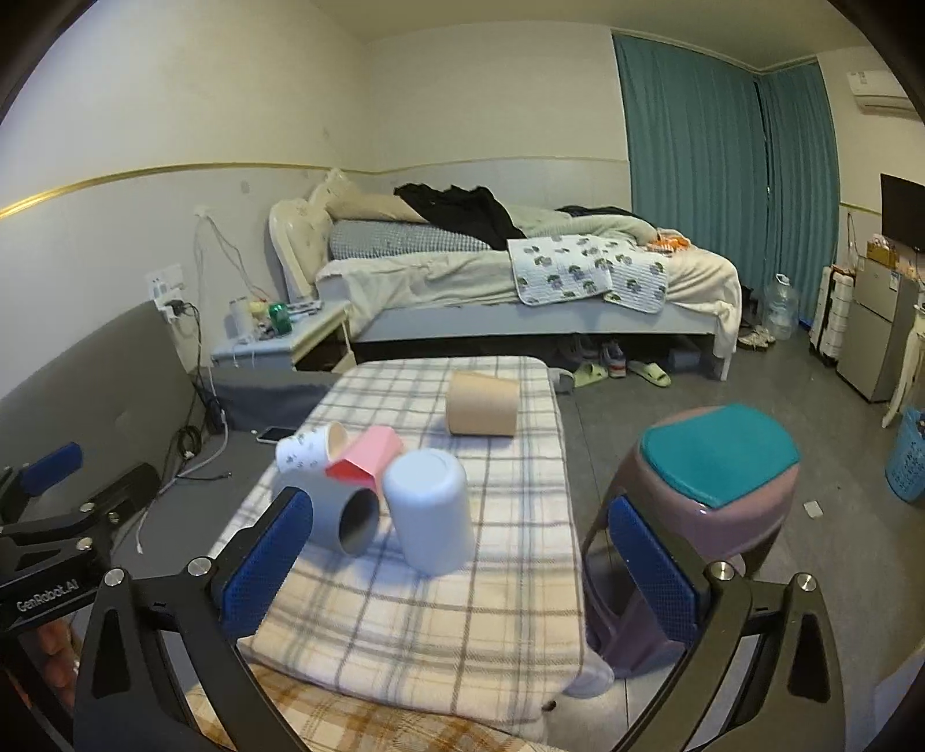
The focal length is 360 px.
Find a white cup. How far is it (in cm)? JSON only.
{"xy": [306, 450], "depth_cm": 38.6}
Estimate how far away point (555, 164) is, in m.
2.31
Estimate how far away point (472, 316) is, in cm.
145.1
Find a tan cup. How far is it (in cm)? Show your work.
Pixel: (483, 403)
Edge pixels: (445, 402), (518, 406)
Size in pixels = sqrt((518 - 445)^2 + (406 - 402)^2) = 73 px
Real size: about 8.8 cm
Distance from the camera = focal length * real size / size in pixels = 360 * 8.8 / 73 = 43.4 cm
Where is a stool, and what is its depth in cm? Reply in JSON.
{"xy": [717, 474], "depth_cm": 40.0}
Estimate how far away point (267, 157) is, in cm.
124.6
